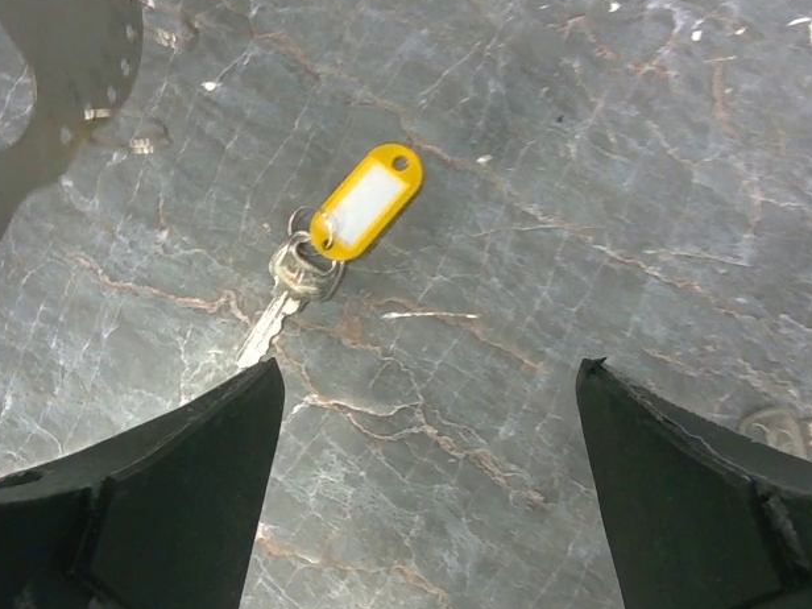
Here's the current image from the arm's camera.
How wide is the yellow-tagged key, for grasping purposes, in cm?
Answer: 2.2 centimeters
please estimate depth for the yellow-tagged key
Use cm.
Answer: 20.1 centimeters
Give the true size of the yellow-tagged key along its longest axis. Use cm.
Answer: 4.9 centimeters
